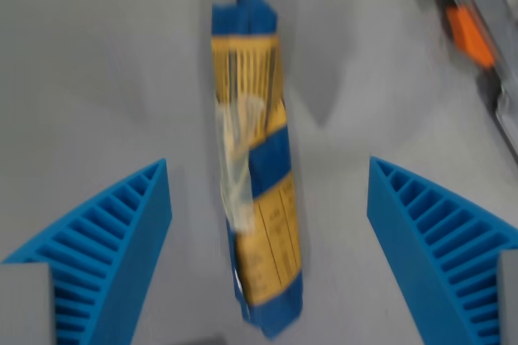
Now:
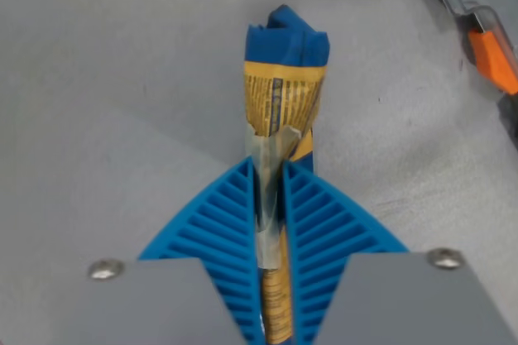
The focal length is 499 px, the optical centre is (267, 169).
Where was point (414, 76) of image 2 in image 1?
[398, 53]
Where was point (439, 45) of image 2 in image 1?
[420, 24]
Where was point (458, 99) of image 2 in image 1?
[439, 75]
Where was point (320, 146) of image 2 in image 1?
[311, 120]
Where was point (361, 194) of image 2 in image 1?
[349, 165]
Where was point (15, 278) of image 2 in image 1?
hidden
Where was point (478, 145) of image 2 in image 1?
[458, 118]
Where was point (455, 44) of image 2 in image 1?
[434, 22]
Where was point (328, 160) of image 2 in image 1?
[319, 132]
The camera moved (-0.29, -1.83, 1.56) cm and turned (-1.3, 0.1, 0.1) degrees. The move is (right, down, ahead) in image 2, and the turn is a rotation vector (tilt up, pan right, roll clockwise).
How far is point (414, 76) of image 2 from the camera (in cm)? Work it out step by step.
Match in image 1: (398, 53)
Lens distortion: small
Without the rotation = (398, 53) rotated by (1.3, -0.1, -0.1) degrees = (398, 41)
Shift in y = 41 - 76 = -35 px
Pixels from centre = 41 - 169 = -128 px
Depth = (focal length * move down - pixels from centre * move ahead) / shift = (499 * (-1.83) - (-128) * 1.56) / (-35) = (-913.17 - (-199.68)) / (-35) = -713.49 / (-35) = 20.4 cm
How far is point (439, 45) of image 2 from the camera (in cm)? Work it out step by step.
Match in image 1: (420, 24)
Lens distortion: small
Without the rotation = (420, 24) rotated by (1.3, -0.1, -0.1) degrees = (420, 11)
Shift in y = 11 - 45 = -34 px
Pixels from centre = 11 - 169 = -158 px
Depth = (focal length * move down - pixels from centre * move ahead) / shift = (499 * (-1.83) - (-158) * 1.56) / (-34) = (-913.17 - (-246.48)) / (-34) = -666.69 / (-34) = 19.6 cm
